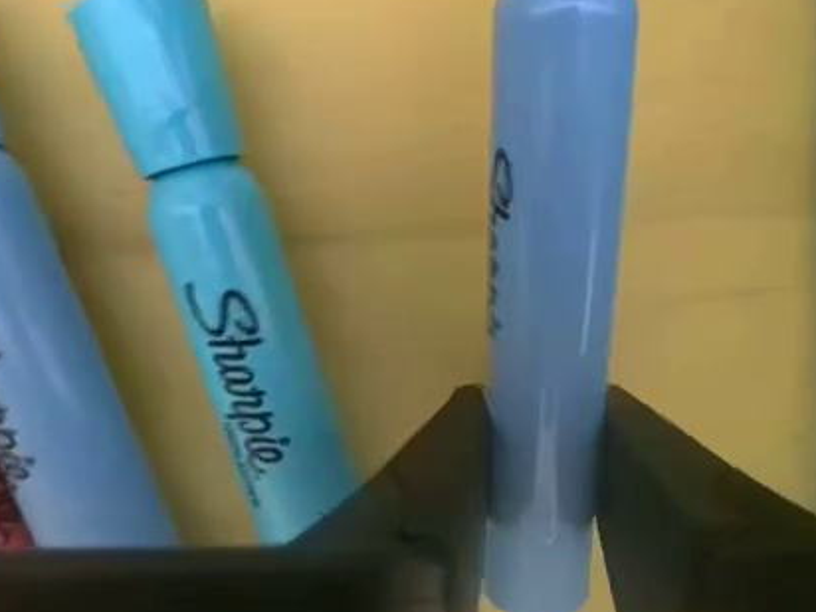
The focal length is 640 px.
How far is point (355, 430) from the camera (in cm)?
11.6
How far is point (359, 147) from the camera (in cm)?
10.7
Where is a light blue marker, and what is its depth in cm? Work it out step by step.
Location: (139, 22)
Edges: (163, 263), (269, 224)
Size in pixels = sqrt((269 - 163)**2 + (263 - 224)**2) = 113 px
Actual size ~ 1.5 cm
Depth = focal length * actual size / size in pixels = 640 * 1.5 / 113 = 8.5 cm
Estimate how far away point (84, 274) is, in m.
0.10
